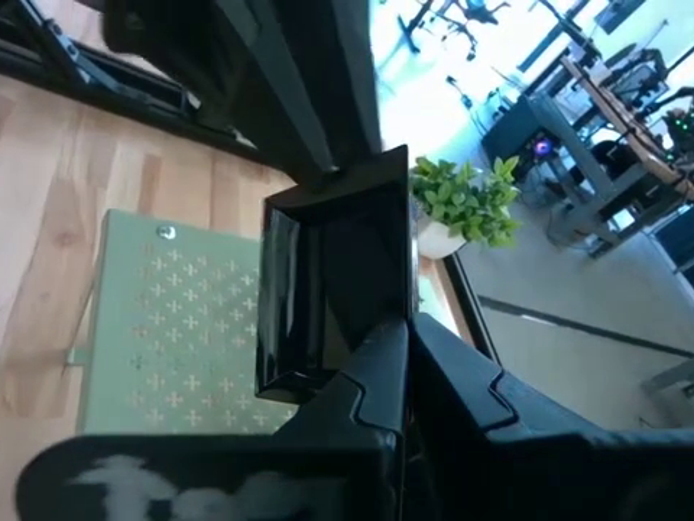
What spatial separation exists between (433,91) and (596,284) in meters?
2.057

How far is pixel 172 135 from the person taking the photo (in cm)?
54.2

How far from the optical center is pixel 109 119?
50.4 centimetres

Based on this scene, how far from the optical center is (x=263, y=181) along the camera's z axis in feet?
1.907

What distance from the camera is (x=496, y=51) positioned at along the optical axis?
13.938 ft

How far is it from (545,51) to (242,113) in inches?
179.15

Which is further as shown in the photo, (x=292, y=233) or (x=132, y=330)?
(x=132, y=330)

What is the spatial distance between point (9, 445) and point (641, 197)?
3.852 meters

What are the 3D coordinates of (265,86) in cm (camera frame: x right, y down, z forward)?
(-2.1, -4.5, 12.2)

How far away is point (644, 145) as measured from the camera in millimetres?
3018

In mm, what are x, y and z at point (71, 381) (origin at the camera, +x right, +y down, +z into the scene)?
(-189, 83, 333)

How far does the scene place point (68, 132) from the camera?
463 mm

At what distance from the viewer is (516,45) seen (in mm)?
4117

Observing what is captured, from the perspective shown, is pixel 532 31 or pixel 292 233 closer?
pixel 292 233

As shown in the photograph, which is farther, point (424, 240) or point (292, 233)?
point (424, 240)

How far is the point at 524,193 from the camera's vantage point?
3.654 metres

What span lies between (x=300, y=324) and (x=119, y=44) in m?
0.097
